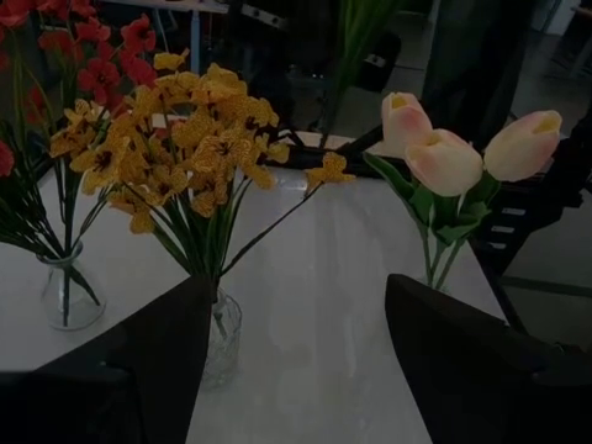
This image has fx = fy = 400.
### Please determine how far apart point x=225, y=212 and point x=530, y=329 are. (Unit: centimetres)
185.0 cm

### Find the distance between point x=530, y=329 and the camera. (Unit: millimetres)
1731 mm

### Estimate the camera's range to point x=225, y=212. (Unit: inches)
10.4 in

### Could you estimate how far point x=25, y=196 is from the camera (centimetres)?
29.7 cm

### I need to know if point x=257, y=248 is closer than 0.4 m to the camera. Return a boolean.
false

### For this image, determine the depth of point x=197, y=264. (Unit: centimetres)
28.7 cm

